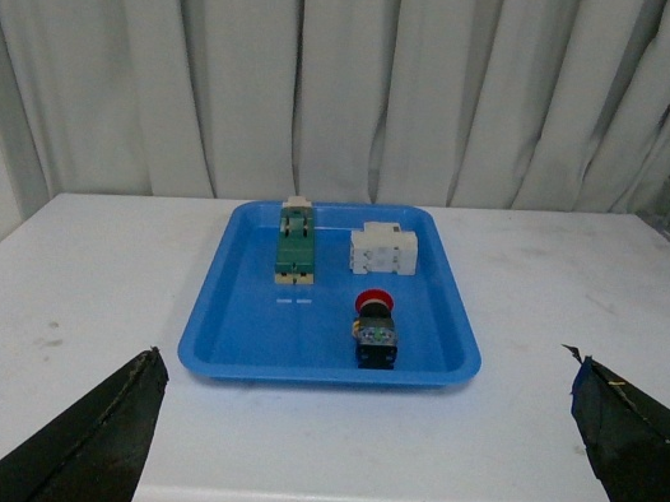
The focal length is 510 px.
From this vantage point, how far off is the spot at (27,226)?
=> Approx. 67.1 cm
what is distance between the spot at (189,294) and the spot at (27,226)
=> Approx. 29.6 cm
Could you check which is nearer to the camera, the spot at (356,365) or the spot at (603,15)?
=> The spot at (356,365)
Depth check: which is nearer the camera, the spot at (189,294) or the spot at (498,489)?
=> The spot at (498,489)
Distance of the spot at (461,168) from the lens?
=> Approx. 71.7 cm
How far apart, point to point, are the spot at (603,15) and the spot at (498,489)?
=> Approx. 52.6 cm
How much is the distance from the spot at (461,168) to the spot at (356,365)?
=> Approx. 36.8 cm
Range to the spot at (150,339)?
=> Approx. 49.0 cm
